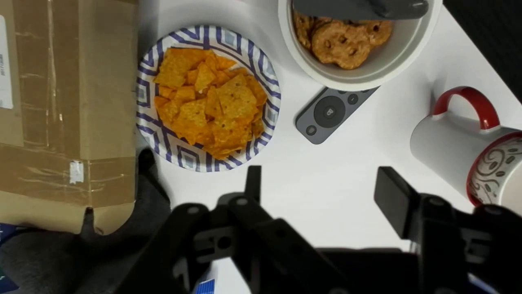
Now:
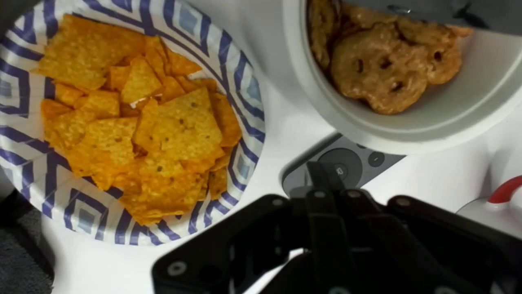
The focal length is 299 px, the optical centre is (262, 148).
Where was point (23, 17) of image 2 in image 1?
[147, 54]
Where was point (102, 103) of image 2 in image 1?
[185, 93]
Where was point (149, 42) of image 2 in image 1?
[206, 53]
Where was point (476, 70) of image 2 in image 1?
[399, 32]
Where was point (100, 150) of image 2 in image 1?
[188, 120]
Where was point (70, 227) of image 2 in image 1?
[181, 165]
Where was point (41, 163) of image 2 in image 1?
[160, 132]
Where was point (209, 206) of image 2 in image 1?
[255, 142]
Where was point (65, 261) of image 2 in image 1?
[173, 196]
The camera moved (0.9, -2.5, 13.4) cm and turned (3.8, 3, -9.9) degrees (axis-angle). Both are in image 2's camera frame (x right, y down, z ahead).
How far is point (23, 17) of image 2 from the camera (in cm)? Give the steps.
Same point in image 1: (147, 54)
Lens distortion: small
With the camera's turn undone = (147, 54) rotated by (-3.8, -3, 9.9) degrees = (148, 54)
Parallax in x = 148 − 23 = 125 px
Pixels from centre = 148 − 262 = -114 px
Depth = (focal length × move right − pixels from centre × move ahead) / parallax = (299 × 0.9 − (-114) × 13.4) / 125 = (269.1 − (-1527.6)) / 125 = 1796.7 / 125 = 14.4 cm
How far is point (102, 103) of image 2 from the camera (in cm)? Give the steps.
Same point in image 1: (185, 93)
Lens distortion: small
With the camera's turn undone = (185, 93) rotated by (-3.8, -3, 9.9) degrees = (178, 99)
Parallax in x = 178 − 102 = 76 px
Pixels from centre = 178 − 262 = -84 px
Depth = (focal length × move right − pixels from centre × move ahead) / parallax = (299 × 0.9 − (-84) × 13.4) / 76 = (269.1 − (-1125.6)) / 76 = 1394.7 / 76 = 18.4 cm
